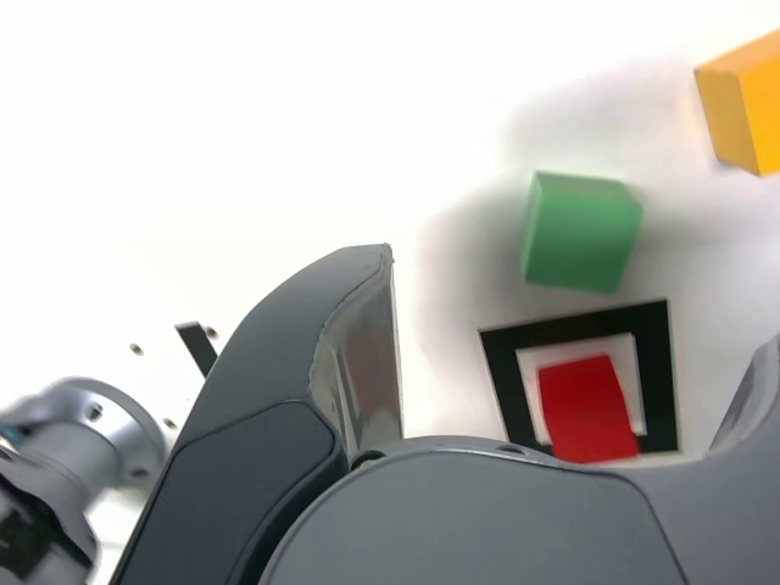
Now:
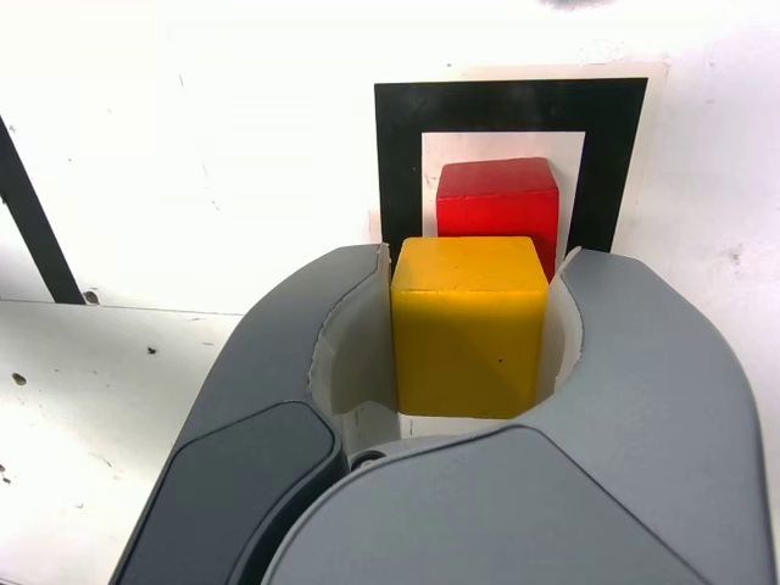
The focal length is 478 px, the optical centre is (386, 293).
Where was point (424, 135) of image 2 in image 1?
[517, 351]
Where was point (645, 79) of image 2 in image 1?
[665, 301]
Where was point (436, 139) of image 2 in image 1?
[528, 353]
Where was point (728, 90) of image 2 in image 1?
[728, 295]
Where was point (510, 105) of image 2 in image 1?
[575, 327]
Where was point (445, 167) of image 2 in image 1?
[539, 369]
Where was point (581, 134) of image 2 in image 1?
[631, 335]
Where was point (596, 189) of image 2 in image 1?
[652, 364]
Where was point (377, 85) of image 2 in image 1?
[480, 332]
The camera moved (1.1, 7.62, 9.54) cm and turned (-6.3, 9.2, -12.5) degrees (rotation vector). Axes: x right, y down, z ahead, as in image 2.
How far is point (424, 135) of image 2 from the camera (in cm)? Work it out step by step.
Same point in image 1: (517, 351)
Lens distortion: small
With the camera's turn undone = (517, 351) rotated by (6.3, -9.2, 12.5) degrees = (428, 315)
Parallax in y = 315 - 135 = 180 px
Pixels from centre = 315 - 293 = 22 px
Depth = (focal length * move down - pixels from centre * move ahead) / parallax = (478 * 7.62 - 22 * 9.54) / 180 = (3642.36 - 209.88) / 180 = 3432.48 / 180 = 19.1 cm
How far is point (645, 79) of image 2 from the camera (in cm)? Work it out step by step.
Same point in image 1: (665, 301)
Lens distortion: small
With the camera's turn undone = (665, 301) rotated by (6.3, -9.2, 12.5) degrees = (568, 298)
Parallax in y = 298 - 79 = 219 px
Pixels from centre = 298 - 293 = 5 px
Depth = (focal length * move down - pixels from centre * move ahead) / parallax = (478 * 7.62 - 5 * 9.54) / 219 = (3642.36 - 47.7) / 219 = 3594.66 / 219 = 16.4 cm
